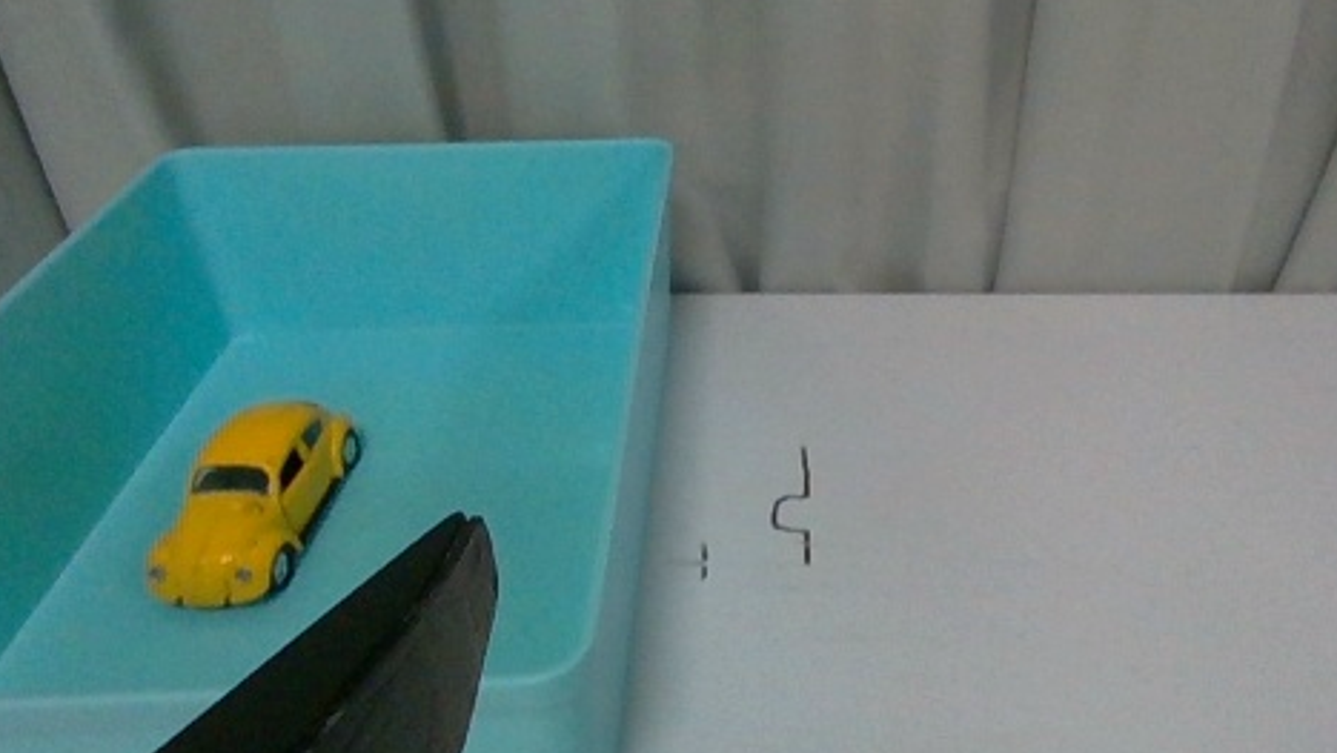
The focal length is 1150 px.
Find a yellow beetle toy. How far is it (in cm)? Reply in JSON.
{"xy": [256, 499], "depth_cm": 41.5}
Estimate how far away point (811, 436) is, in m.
0.507
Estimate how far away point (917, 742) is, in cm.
38.0
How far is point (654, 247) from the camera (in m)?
0.443
